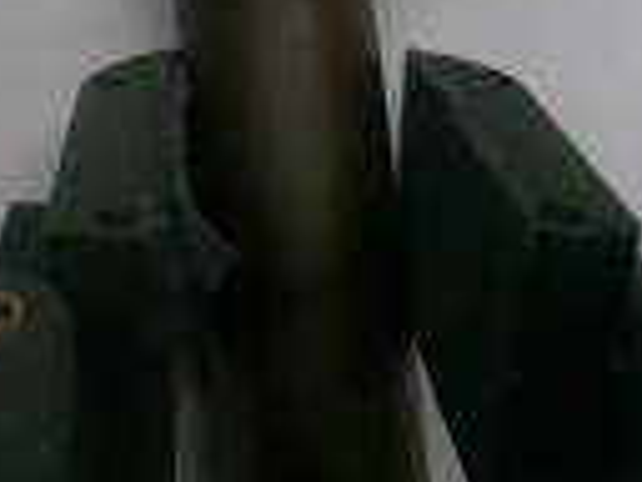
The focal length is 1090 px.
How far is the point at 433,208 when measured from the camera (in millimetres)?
89

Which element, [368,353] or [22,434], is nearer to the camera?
[22,434]

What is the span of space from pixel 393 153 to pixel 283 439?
0.089 ft

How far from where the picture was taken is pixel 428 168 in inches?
3.56

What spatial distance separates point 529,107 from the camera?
0.291ft

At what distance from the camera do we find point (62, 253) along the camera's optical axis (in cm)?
7.2

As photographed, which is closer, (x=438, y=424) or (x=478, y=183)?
(x=478, y=183)

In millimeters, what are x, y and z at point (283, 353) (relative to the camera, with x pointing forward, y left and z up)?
(90, 3, -9)

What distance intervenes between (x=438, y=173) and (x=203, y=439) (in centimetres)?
3.0

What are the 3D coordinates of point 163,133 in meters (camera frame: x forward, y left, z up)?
(0.085, 0.013, 0.009)

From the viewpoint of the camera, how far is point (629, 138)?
0.389ft

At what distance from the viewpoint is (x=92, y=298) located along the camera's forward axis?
0.073 meters

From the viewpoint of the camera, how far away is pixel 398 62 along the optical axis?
115mm

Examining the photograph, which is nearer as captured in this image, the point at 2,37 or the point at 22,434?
the point at 22,434

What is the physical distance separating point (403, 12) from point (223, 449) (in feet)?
0.166

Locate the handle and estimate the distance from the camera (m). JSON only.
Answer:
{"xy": [288, 67], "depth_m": 0.090}

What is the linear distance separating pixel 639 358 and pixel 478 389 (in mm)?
14

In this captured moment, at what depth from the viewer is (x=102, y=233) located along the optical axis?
0.071 metres
